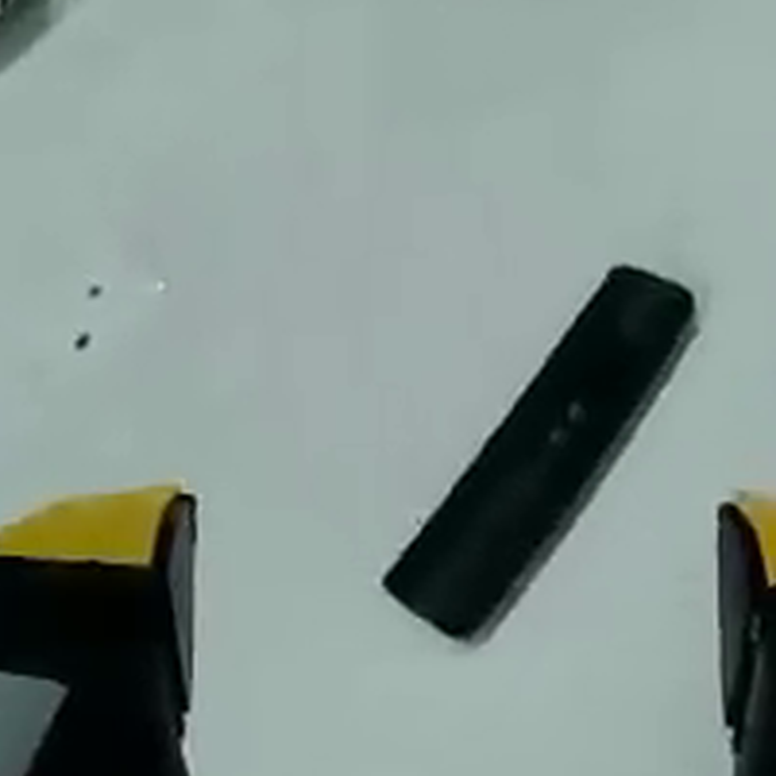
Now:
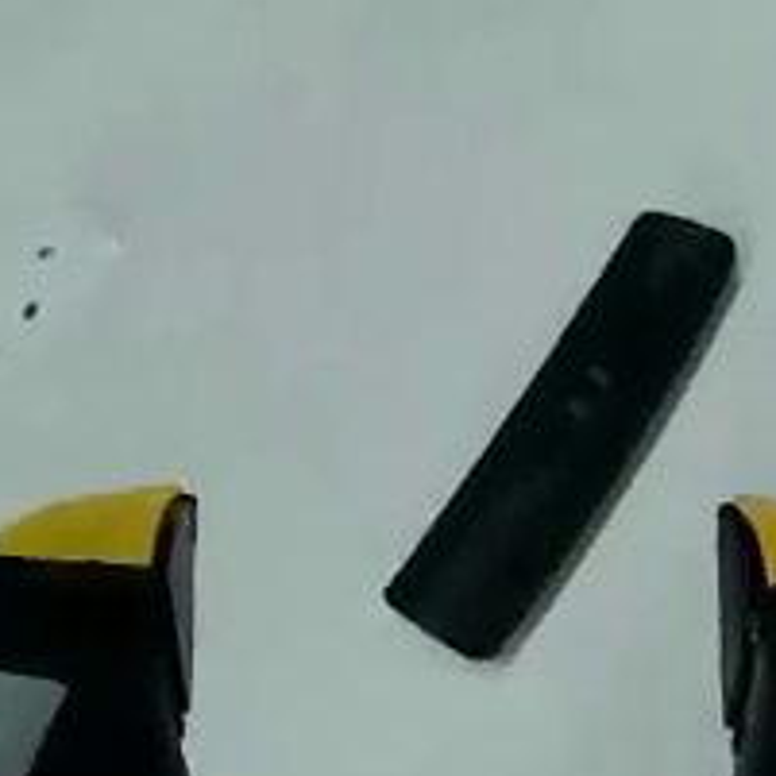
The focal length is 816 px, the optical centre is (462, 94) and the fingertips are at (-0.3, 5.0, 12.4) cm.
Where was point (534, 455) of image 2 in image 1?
[523, 458]
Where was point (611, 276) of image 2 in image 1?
[585, 322]
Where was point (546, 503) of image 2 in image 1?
[532, 499]
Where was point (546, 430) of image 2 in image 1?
[531, 441]
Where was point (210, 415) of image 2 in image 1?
[235, 437]
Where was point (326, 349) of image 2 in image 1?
[339, 379]
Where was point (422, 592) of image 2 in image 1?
[419, 579]
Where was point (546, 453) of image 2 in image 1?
[533, 455]
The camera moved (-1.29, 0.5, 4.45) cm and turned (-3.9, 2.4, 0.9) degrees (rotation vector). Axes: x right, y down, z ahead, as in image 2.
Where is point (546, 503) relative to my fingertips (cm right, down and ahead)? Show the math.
Same point in image 1: (532, 499)
Lens distortion: too large to triangulate
Depth ≈ 21.2 cm
Right of the camera ≈ 2.4 cm
Down from the camera ≈ 11.7 cm
Offset = (right, down, depth) − fingertips = (2.4, 11.7, 21.2) − (-0.3, 5.0, 12.4) = (2.7, 6.7, 8.8) cm
Between the fingers? no
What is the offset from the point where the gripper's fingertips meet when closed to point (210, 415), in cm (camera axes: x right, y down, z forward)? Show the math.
Same point in image 1: (235, 437)
Lens distortion: too large to triangulate
Depth ≈ 27.4 cm
Right of the camera ≈ -9.3 cm
Down from the camera ≈ 11.8 cm
Offset = (right, down, depth) − fingertips = (-9.3, 11.8, 27.4) − (-0.3, 5.0, 12.4) = (-9.0, 6.8, 15.0) cm
Between the fingers? no
